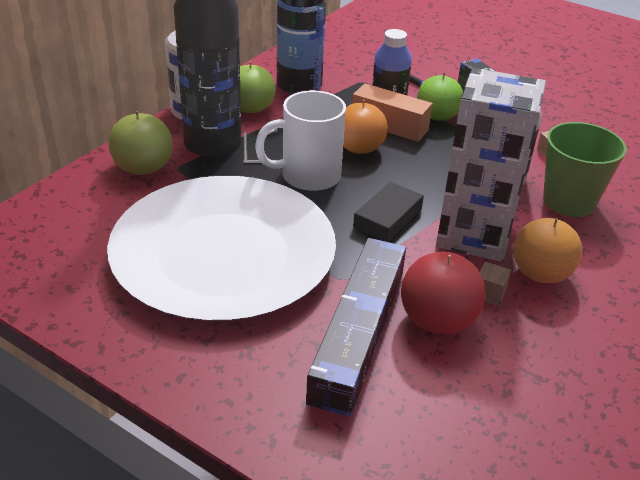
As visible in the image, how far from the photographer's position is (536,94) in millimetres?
800

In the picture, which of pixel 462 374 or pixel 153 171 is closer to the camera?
pixel 462 374

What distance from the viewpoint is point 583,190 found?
36.69 inches

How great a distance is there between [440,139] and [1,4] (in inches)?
24.12

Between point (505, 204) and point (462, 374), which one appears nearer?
point (462, 374)

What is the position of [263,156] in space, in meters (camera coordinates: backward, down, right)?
(-0.964, -0.100, -0.068)

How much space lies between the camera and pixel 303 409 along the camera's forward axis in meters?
0.722

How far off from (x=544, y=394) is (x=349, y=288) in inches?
8.22

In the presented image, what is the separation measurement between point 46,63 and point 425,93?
54.9 centimetres

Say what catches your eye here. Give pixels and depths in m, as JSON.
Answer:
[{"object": "cup", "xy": [578, 177], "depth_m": 0.919}, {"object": "mug", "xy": [309, 140], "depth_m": 0.939}]

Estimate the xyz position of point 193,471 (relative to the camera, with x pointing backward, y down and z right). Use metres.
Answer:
(-1.573, 0.455, -0.249)

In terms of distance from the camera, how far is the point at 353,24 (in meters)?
1.367

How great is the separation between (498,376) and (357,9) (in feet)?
2.799

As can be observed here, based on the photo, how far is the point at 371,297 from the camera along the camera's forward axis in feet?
2.559

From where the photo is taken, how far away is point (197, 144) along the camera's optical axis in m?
1.026

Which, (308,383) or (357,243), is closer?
(308,383)

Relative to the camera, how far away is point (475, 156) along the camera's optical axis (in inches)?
32.37

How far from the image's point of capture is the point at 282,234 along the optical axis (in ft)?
2.979
